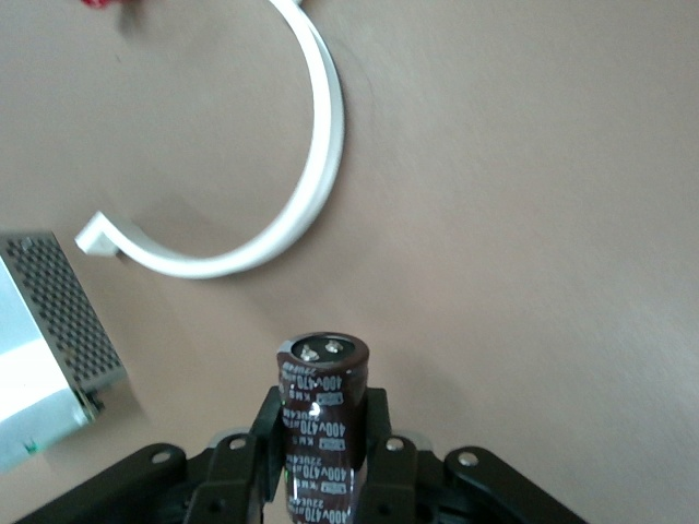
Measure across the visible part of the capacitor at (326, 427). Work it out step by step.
Physical size ~ 2.6 cm
Edges: (284, 427), (365, 427)
Size in pixels = 365 - 284 = 81 px
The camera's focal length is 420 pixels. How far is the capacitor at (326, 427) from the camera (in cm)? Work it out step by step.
Distance from the camera = focal length * physical size / size in pixels = 420 * 2.6 / 81 = 13.5 cm
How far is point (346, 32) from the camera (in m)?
0.22
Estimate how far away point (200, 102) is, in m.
0.24
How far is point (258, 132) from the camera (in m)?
0.23
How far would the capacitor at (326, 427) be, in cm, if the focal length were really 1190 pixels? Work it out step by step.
Distance from the camera = focal length * physical size / size in pixels = 1190 * 2.6 / 81 = 38.2 cm
